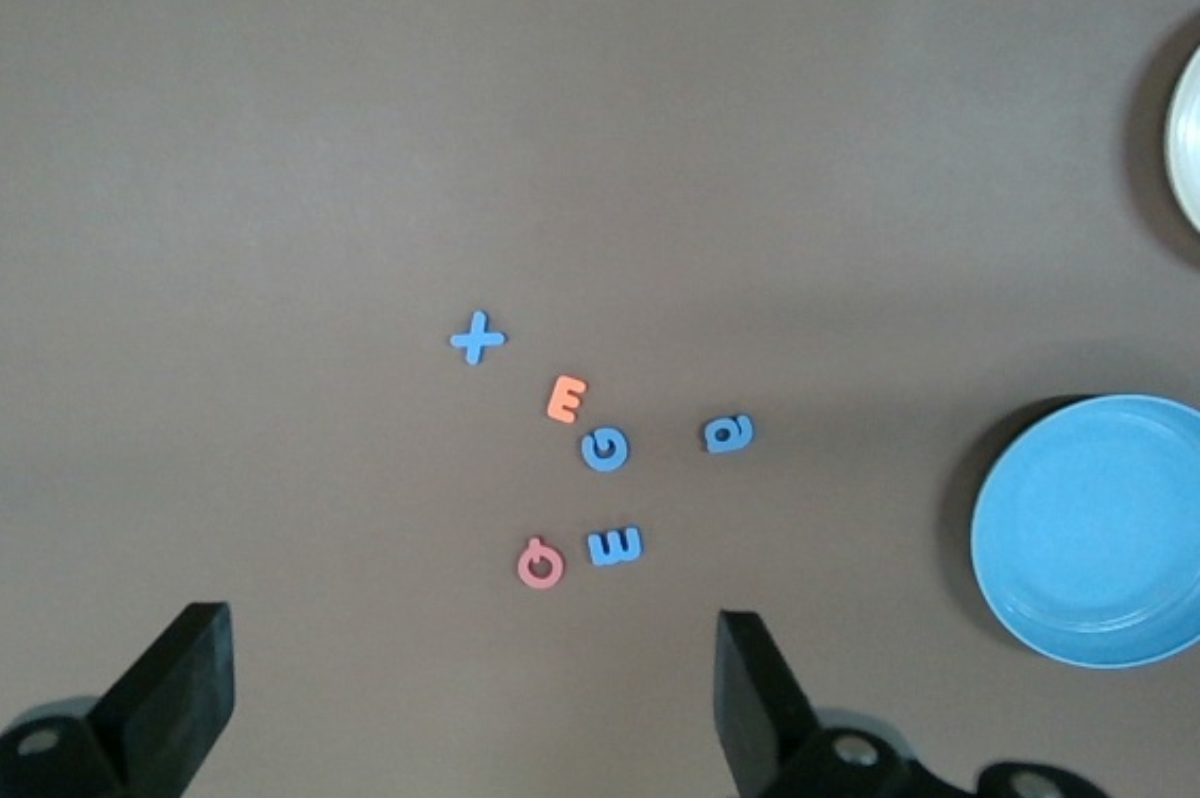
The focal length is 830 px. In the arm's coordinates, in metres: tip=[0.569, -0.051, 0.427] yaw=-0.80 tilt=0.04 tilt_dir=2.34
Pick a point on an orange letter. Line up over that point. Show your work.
Orange letter: pixel (566, 400)
Spot straight below the gripper: (537, 372)
Gap right in the image ≈ 0.020 m
Gap up in the image ≈ -0.020 m
Image right, in the arm's axes = (cos(yaw), sin(yaw)) = (cos(-0.80), sin(-0.80)) = (0.697, -0.717)
Image up, in the arm's axes = (-sin(yaw), cos(yaw)) = (0.717, 0.697)
Move = gap right × image right + gap up × image up = 0.020 × (0.697, -0.717) + (-0.020) × (0.717, 0.697) = (0.000, -0.028) m
Target = tip + move = (0.569, -0.051) + (0.000, -0.028) = (0.569, -0.079) m
Distance to move = √(0.000² + (-0.028)²) = 0.028 m
Lined up already (within 0.02 m)? 0.028 ≥ 0.02, so no
